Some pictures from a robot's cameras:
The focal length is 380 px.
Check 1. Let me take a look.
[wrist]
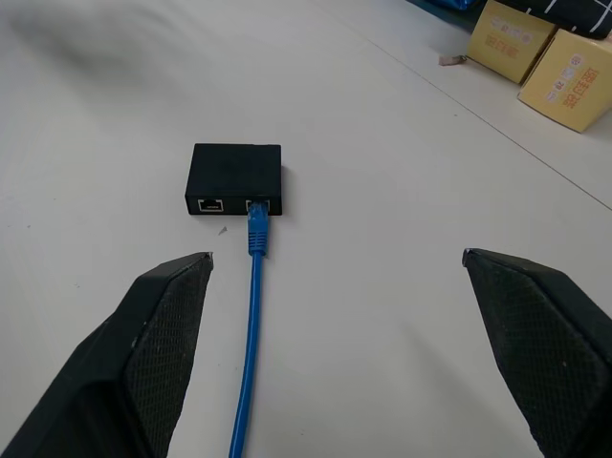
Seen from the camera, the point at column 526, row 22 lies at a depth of 31.8 cm.
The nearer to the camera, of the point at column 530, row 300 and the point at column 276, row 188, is the point at column 530, row 300.
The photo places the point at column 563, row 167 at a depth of 28.6 cm.
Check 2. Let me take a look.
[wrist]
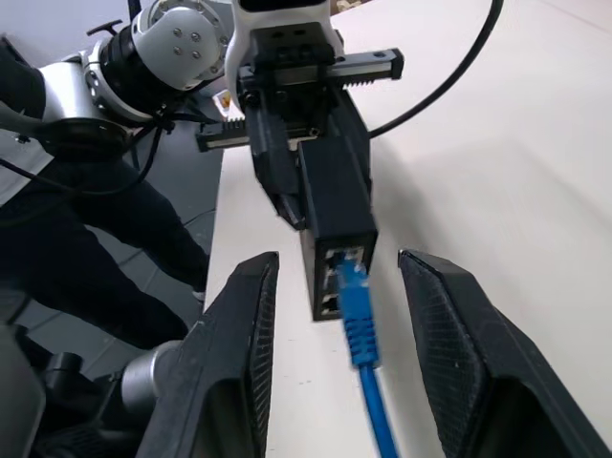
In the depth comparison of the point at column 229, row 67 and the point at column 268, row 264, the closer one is the point at column 268, row 264.
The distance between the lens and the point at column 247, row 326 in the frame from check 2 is 6.6 cm.
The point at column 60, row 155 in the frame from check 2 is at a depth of 26.8 cm.
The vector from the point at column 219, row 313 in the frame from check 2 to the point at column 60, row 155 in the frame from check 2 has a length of 26.2 cm.
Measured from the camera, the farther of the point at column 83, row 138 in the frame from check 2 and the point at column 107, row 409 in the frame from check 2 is the point at column 107, row 409 in the frame from check 2.
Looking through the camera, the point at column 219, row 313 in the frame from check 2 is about 7.0 cm away.
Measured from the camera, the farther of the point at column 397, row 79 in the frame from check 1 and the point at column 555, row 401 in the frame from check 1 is the point at column 397, row 79 in the frame from check 1.
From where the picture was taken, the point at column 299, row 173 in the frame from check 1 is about 24.9 cm away.
